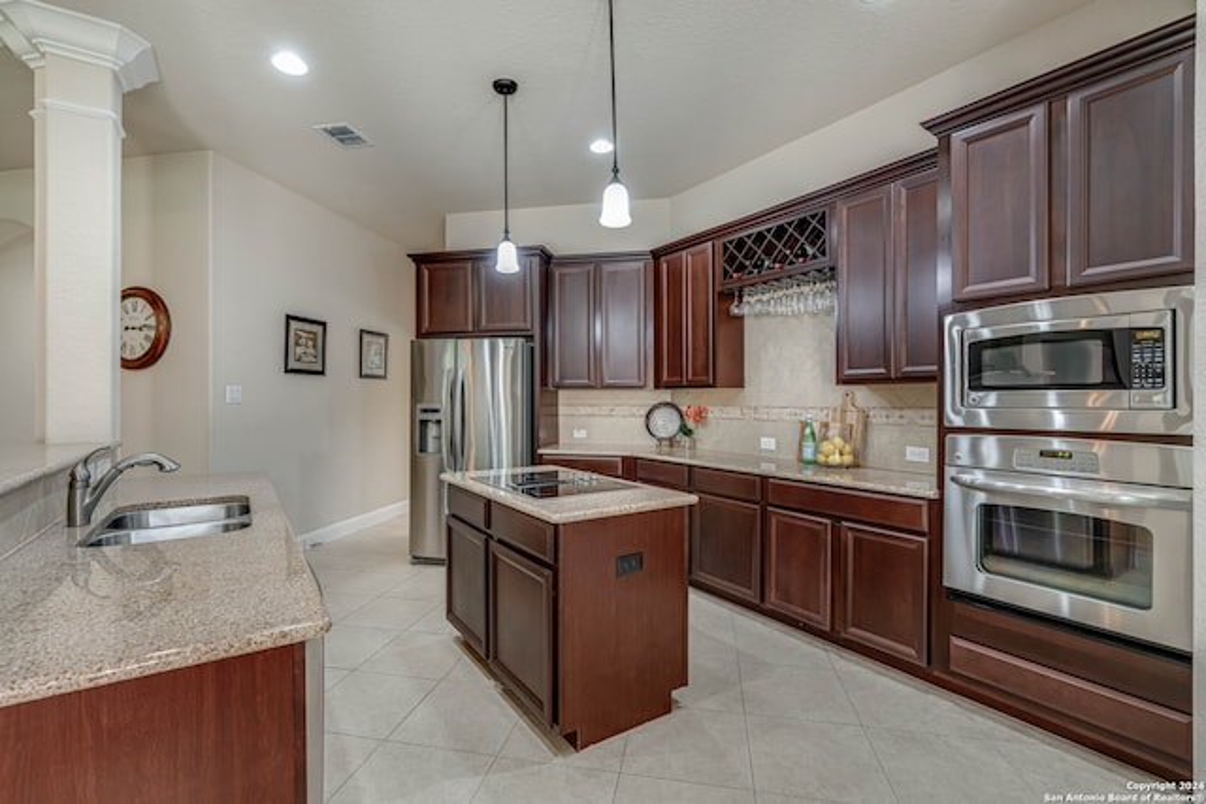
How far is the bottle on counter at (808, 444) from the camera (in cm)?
316.2
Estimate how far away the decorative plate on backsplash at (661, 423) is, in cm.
419.5
